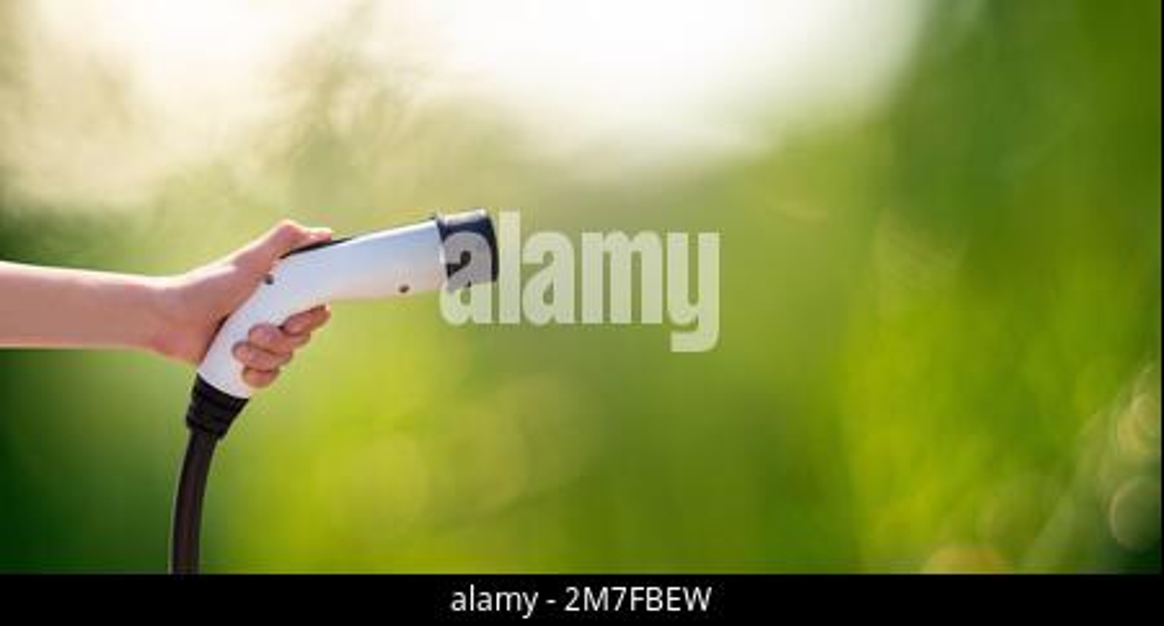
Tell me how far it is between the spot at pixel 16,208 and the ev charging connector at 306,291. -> Roughly 0.63 meters
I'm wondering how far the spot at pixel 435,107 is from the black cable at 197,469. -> Roughly 0.64 meters
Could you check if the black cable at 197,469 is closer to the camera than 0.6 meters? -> No
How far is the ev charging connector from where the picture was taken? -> Roughly 1.45 meters
